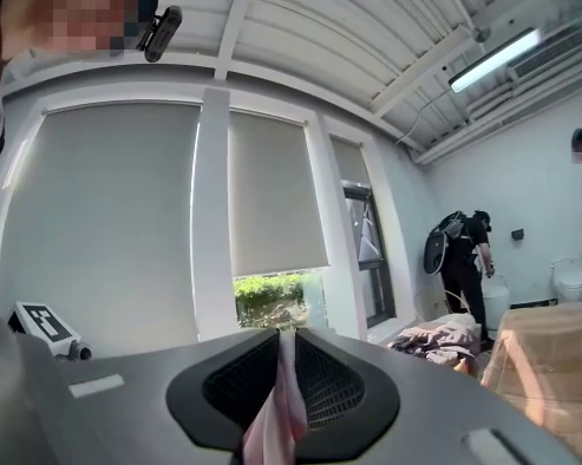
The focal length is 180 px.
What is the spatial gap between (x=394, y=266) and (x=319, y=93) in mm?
1857

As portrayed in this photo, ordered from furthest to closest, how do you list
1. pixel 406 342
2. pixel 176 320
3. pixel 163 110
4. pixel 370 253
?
pixel 370 253 → pixel 163 110 → pixel 176 320 → pixel 406 342

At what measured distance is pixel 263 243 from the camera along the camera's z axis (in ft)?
3.89

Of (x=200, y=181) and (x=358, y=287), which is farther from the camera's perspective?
(x=358, y=287)

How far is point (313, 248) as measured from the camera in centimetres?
135.1

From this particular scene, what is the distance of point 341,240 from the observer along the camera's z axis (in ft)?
4.24

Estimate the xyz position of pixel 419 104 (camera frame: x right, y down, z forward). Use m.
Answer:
(1.575, -1.622, 1.685)

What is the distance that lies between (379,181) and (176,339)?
226.3cm

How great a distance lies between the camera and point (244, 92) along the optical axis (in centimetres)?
126.3

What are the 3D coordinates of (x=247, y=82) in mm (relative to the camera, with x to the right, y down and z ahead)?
(-379, -1311, 1297)

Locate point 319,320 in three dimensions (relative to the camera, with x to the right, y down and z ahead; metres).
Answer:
(0.241, 0.748, 1.410)

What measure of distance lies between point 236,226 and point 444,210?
9.461ft

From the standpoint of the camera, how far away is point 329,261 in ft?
4.57

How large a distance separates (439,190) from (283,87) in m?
2.58

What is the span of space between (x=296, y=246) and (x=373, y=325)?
115.0 centimetres

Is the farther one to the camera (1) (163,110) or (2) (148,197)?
(1) (163,110)

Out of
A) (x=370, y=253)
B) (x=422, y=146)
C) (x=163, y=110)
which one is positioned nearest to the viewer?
(x=163, y=110)

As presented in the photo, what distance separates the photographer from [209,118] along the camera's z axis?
1.10 meters

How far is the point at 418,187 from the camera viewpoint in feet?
7.05

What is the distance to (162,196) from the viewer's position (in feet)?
3.21

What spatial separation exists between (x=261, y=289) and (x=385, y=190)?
161.1cm

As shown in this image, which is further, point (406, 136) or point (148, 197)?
point (406, 136)

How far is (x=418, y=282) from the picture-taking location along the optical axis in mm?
1570
